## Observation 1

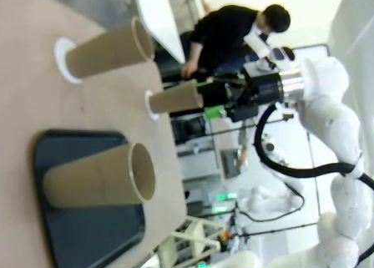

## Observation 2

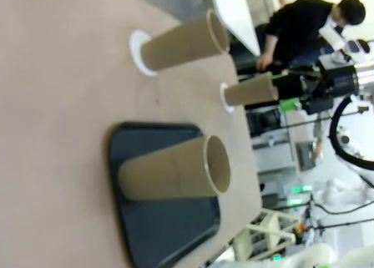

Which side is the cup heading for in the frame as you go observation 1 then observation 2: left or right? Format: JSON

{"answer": "right"}

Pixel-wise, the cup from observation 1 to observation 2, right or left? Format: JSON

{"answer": "right"}

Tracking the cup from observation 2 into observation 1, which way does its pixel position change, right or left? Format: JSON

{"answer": "left"}

